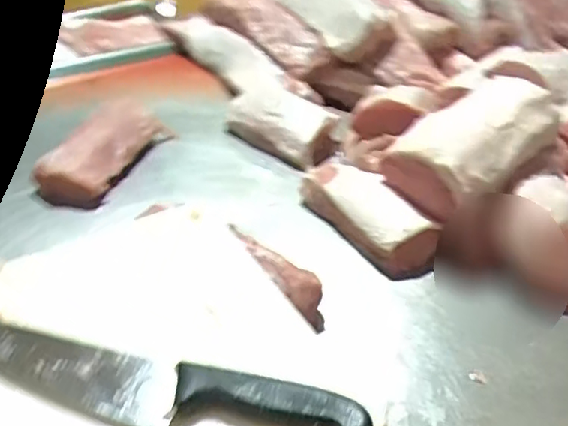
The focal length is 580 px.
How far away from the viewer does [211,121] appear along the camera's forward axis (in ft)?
3.315

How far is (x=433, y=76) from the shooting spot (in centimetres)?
102.3

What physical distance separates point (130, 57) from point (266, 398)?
1.133 m

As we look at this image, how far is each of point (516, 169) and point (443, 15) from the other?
1.899 ft

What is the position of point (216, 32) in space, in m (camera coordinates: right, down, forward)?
(-0.140, -0.373, 1.203)

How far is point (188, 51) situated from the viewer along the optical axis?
4.111 feet

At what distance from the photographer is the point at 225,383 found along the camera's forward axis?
39.5 centimetres

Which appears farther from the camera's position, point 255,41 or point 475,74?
point 255,41

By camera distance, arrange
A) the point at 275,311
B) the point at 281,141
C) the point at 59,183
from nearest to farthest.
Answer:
1. the point at 275,311
2. the point at 59,183
3. the point at 281,141

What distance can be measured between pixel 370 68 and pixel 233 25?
1.108 feet

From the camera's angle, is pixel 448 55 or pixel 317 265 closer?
pixel 317 265

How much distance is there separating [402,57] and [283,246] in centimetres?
51.3

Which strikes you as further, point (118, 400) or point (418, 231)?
point (418, 231)

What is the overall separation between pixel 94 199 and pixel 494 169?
1.729ft

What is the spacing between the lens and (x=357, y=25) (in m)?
1.134

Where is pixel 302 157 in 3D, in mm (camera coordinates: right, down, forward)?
(29, -86, 909)

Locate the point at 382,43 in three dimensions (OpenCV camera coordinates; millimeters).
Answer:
(182, -314, 1079)

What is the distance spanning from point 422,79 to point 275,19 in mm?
325

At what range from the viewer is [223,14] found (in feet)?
4.092

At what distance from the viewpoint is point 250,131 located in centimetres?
96.6

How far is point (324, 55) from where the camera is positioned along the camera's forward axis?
1077 millimetres

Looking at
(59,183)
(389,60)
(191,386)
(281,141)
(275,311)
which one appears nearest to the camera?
(191,386)

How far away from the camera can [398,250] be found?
0.717 m
